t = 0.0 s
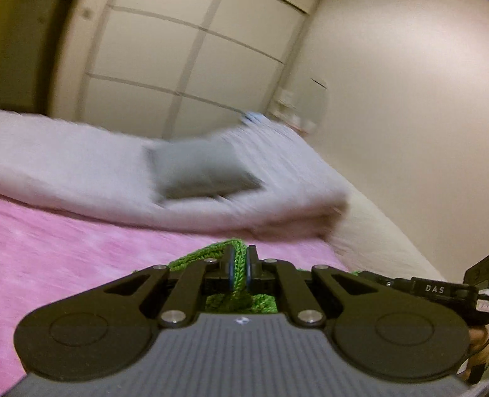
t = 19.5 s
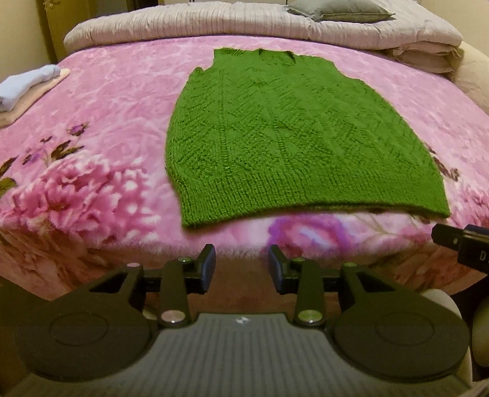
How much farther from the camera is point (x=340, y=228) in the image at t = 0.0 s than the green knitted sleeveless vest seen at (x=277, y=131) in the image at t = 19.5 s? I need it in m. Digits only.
0.78

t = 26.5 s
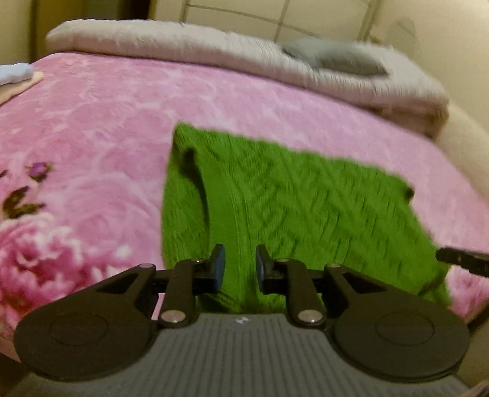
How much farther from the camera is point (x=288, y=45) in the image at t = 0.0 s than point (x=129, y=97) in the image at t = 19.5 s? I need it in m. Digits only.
1.58

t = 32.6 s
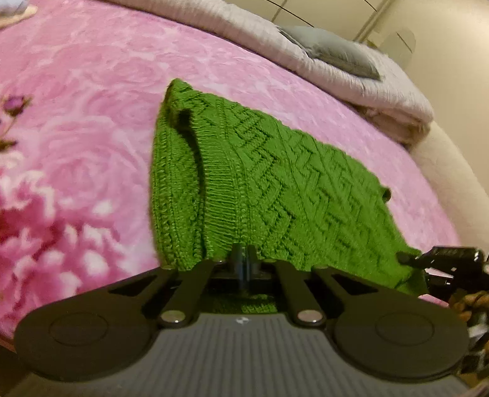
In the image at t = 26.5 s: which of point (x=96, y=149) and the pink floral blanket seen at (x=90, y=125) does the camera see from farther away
pink floral blanket seen at (x=90, y=125)

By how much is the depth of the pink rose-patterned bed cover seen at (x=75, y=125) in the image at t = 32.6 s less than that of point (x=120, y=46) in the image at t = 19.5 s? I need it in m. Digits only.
0.54

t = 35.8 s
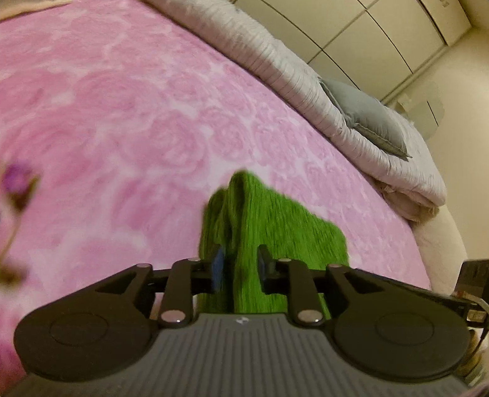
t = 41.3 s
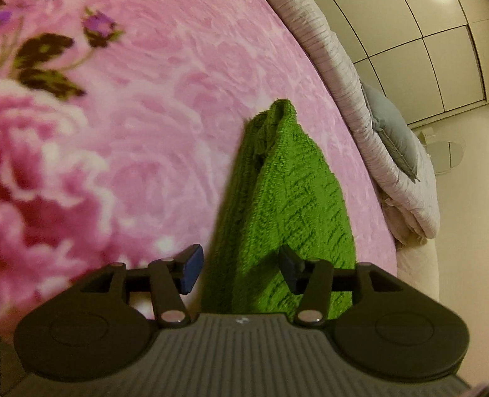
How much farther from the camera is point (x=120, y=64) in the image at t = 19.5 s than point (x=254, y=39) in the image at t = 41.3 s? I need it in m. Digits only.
0.20

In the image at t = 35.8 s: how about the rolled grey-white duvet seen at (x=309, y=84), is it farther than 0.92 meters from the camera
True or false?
false

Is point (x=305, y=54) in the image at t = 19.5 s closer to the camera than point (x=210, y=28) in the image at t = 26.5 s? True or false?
true

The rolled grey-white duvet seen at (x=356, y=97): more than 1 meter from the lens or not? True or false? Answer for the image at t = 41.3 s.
false

